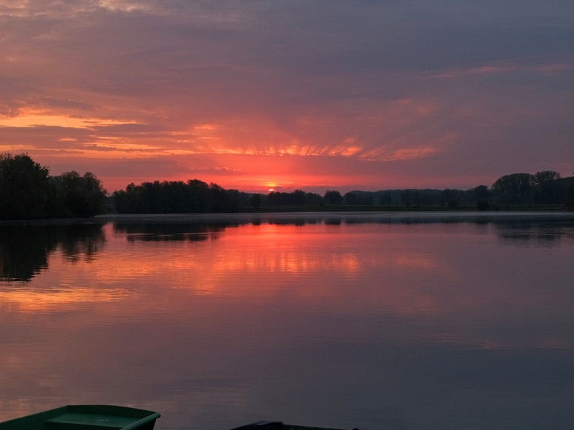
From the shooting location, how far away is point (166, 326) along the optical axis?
79.7 ft

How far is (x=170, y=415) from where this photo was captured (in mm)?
14557

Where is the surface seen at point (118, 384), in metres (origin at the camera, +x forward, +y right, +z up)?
(16.82, -3.51, -3.52)

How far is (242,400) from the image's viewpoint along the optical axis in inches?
616

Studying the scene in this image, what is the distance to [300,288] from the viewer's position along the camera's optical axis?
34.0 metres

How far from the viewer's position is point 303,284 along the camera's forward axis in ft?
116

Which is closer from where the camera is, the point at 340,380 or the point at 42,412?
the point at 42,412

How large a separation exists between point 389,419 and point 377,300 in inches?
616

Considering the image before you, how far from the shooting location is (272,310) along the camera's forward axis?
27721 mm

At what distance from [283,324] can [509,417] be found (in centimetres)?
1082

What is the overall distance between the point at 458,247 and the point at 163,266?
83.5 ft

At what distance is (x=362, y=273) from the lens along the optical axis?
40210 millimetres

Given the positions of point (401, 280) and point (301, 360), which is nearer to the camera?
point (301, 360)

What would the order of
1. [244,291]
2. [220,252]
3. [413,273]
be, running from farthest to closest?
[220,252], [413,273], [244,291]

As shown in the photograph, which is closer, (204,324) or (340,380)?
(340,380)

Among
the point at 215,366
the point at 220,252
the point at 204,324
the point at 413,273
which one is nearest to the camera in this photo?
the point at 215,366

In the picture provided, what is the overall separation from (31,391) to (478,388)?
8.99 m

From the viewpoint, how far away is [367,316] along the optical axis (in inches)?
1029

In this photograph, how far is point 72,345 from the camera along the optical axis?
20.9 meters

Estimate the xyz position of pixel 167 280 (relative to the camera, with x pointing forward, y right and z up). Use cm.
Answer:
(3737, -555, -305)

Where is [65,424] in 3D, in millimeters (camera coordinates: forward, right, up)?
(11829, -3240, -3061)

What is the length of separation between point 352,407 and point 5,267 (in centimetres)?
3417

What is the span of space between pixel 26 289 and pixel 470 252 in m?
31.5
